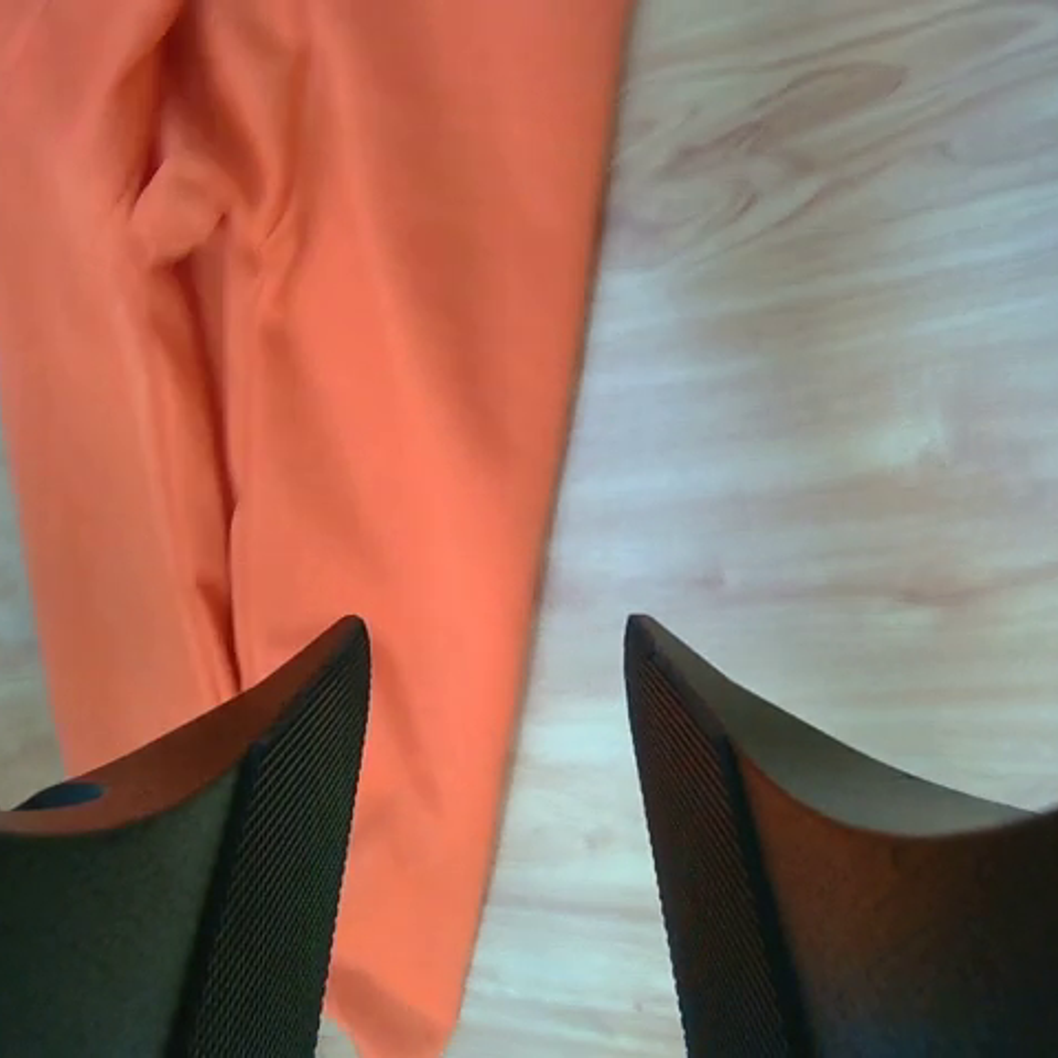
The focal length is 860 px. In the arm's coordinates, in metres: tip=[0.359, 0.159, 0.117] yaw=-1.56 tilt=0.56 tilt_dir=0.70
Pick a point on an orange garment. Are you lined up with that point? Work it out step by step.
Orange garment: pixel (281, 232)
Where the gripper would land: (643, 446)
Gap right in the image: about -0.106 m
Gap up in the image: about 0.055 m
Image right, in the arm's axes = (cos(yaw), sin(yaw)) = (cos(-1.56), sin(-1.56)) = (0.011, -1.000)
Image up, in the arm's axes = (-sin(yaw), cos(yaw)) = (1.000, 0.011)
Move = gap right * image right + gap up * image up = -0.106 * (0.011, -1.000) + 0.055 * (1.000, 0.011) = (0.054, 0.107) m
Goal = tip + move = (0.359, 0.159) + (0.054, 0.107) = (0.413, 0.266) m
Distance to move = sqrt(0.054^2 + 0.107^2) = 0.120 m
Lined up (within 0.02 m)? 0.120 >= 0.02, so no
